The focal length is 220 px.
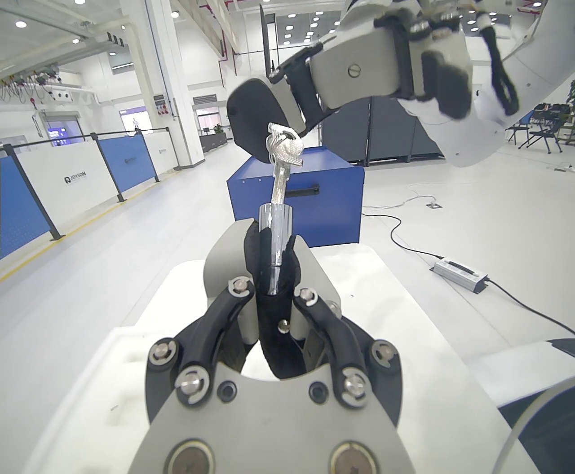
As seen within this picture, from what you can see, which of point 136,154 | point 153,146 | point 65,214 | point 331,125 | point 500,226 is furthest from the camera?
point 153,146

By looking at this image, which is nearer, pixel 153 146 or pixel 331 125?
pixel 331 125

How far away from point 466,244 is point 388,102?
2.678 meters

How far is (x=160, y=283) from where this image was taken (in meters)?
1.602

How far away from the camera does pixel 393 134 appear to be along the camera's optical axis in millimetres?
3417

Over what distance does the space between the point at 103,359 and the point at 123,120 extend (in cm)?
655.4

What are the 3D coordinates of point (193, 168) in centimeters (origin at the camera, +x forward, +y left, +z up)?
(603.0, 229.9, 202.9)

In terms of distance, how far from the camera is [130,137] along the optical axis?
4.050 m

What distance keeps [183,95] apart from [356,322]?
6408 mm

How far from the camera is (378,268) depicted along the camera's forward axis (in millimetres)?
536

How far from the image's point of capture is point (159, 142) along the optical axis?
511.8cm

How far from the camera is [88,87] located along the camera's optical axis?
4.791m

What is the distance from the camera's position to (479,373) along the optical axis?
1.748 feet

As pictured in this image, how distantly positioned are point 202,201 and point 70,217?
1.831 metres

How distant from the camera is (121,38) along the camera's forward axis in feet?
13.727

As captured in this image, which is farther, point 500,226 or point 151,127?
point 151,127

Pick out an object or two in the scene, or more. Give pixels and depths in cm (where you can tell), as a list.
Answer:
- metal ring (285, 147)
- key (280, 186): 14.0 cm
- chrome lock (276, 225): 12.6 cm

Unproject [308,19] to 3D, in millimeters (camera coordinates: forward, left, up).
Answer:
(5200, -860, 5709)
